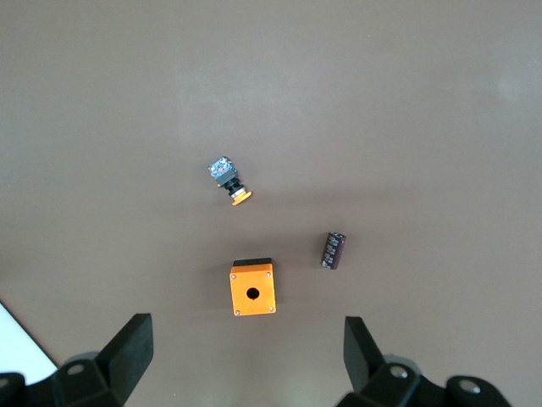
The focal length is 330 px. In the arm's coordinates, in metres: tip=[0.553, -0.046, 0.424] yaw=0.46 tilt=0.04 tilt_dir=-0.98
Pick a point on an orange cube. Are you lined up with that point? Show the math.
Orange cube: at (252, 289)
Spot straight below the gripper: (263, 200)
Offset right in the picture ≈ -0.020 m
Offset up in the picture ≈ -0.149 m
Picture right, in the arm's axes = (cos(yaw), sin(yaw)) = (cos(0.46), sin(0.46)) = (0.896, 0.444)
Picture up, in the arm's axes = (-sin(yaw), cos(yaw)) = (-0.444, 0.896)
Move = offset right × picture right + offset up × picture up = -0.020 × (0.896, 0.444) + (-0.149) × (-0.444, 0.896) = (0.048, -0.142) m
Goal = tip + move = (0.553, -0.046) + (0.048, -0.142) = (0.601, -0.188) m
Length of the move = √(0.048² + (-0.142)²) = 0.150 m
Lined up (within 0.02 m)? 0.150 ≥ 0.02, so no
